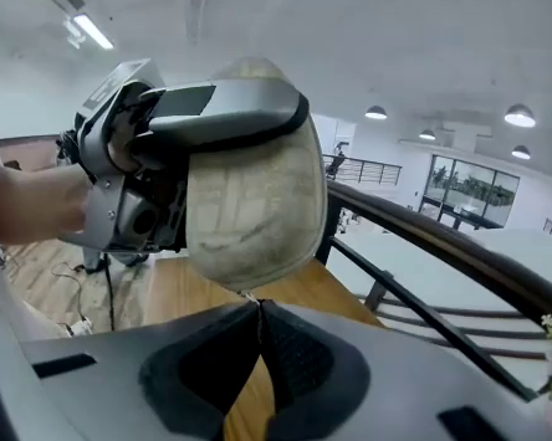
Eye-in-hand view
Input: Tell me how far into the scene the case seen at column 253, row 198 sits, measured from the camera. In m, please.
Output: Roughly 0.103 meters.
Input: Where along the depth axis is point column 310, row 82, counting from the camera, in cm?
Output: The depth is 370.1 centimeters.
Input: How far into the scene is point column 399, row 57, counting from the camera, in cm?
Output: It's about 246.4 centimeters away.
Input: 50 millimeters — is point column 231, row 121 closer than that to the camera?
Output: no
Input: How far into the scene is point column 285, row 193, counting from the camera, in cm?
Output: It's roughly 10.2 centimeters from the lens.
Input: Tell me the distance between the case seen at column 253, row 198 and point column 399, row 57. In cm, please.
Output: approx 448.9 centimeters
